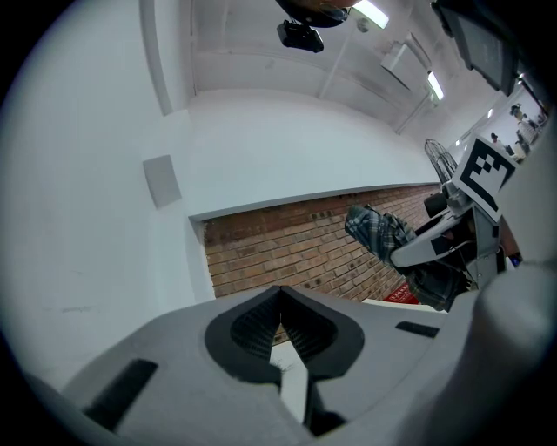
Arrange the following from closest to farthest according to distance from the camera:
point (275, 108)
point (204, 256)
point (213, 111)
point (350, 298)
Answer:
point (204, 256) < point (350, 298) < point (213, 111) < point (275, 108)

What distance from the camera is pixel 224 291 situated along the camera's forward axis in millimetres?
638

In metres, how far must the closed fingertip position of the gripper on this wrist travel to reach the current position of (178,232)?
0.601

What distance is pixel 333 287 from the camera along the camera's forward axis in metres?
0.765

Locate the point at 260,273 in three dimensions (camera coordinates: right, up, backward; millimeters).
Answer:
(-104, -290, -714)

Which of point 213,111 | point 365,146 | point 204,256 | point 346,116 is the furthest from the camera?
point 346,116

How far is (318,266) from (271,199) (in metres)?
0.514

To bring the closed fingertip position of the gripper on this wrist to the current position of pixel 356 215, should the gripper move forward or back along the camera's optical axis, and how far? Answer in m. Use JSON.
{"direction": "forward", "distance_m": 0.090}

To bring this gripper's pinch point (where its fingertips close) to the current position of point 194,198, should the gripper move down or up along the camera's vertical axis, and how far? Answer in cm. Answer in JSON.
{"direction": "up", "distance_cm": 18.5}

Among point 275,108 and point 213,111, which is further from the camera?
point 275,108

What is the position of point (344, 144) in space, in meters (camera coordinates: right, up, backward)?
(0.658, 0.796, -1.128)

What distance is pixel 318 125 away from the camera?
116.9cm

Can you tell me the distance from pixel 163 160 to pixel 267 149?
2.121ft

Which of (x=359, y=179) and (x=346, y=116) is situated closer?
(x=359, y=179)

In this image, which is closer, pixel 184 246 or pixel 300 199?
pixel 184 246

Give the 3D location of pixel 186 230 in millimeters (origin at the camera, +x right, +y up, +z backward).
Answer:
(-436, -35, -546)

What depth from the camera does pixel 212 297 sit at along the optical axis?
23.49 inches

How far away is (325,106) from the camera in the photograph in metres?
1.485

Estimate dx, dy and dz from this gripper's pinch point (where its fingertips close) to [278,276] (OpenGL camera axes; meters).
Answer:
(-0.008, -0.258, -0.618)

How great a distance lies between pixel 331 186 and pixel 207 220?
2.763 ft

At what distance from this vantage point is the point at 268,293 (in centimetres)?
9.2

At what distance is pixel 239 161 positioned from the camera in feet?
2.502

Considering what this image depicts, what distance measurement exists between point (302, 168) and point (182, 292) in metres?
0.955

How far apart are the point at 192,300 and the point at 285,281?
0.490 metres

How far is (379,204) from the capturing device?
1146 mm

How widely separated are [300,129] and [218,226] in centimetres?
108.5

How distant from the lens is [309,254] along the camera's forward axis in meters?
0.814
